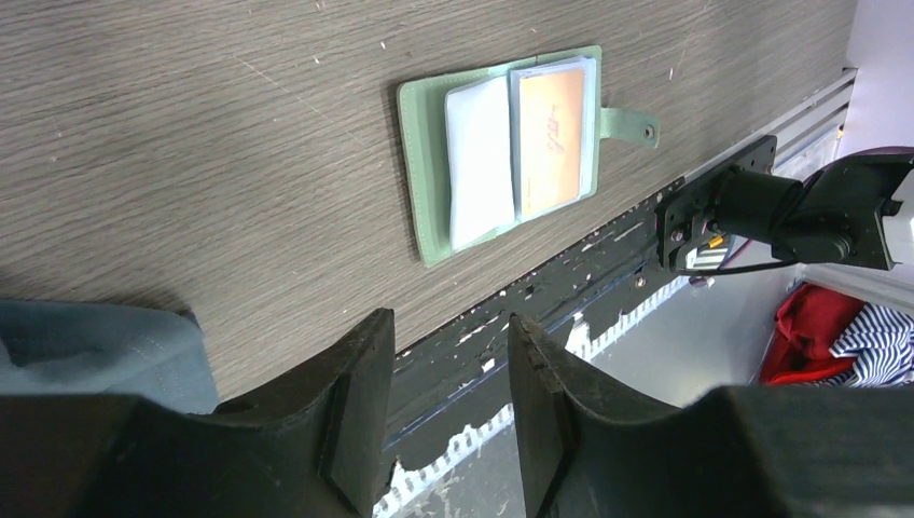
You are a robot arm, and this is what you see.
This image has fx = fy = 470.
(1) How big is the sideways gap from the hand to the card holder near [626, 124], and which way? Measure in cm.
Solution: right: 12.3
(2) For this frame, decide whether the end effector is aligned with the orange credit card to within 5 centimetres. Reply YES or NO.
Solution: NO.
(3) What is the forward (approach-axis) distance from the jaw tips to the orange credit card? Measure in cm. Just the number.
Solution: 17.3
